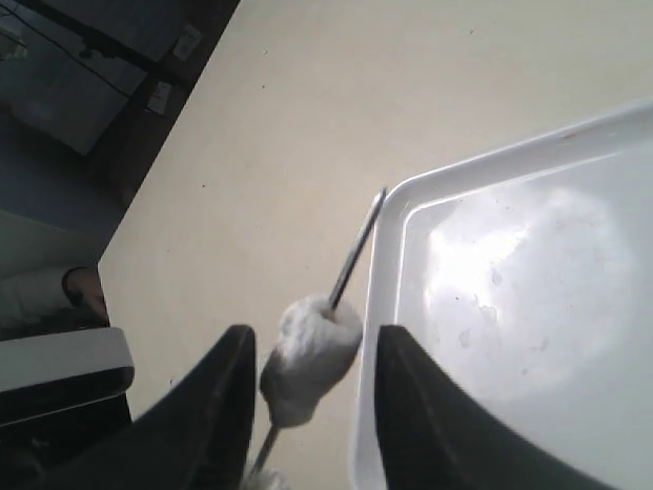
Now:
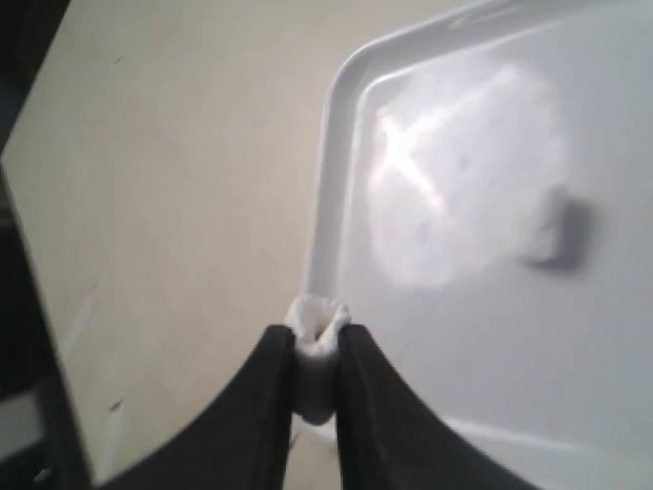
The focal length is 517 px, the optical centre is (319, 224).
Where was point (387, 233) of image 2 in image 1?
[426, 342]
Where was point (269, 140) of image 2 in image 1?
[327, 254]
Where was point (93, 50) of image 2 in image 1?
[185, 174]
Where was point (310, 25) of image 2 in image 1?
[366, 159]
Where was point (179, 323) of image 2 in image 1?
hidden
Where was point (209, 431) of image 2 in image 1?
on the gripper
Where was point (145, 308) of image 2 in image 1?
hidden
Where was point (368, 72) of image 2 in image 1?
[412, 199]
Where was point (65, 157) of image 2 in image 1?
[152, 263]
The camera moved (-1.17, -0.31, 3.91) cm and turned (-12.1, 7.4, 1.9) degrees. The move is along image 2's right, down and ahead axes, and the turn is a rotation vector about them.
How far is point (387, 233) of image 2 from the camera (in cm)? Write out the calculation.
In image 1: (426, 342)
Lens distortion: small
With the camera's turn undone = (426, 342) rotated by (12.1, -7.4, -1.9) degrees = (358, 227)
Disparity in x = 358 − 387 = -29 px
Pixels from centre = 358 − 319 = 39 px
Depth = (focal length × move right − pixels from centre × move ahead) / disparity = (517 × (-1.17) − 39 × 3.91) / (-29) = (-604.89 − 152.49) / (-29) = -757.38 / (-29) = 26.1 cm
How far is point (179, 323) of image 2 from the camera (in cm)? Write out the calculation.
In image 1: hidden, so can't triangulate
Depth by eye ≈ 36.4 cm
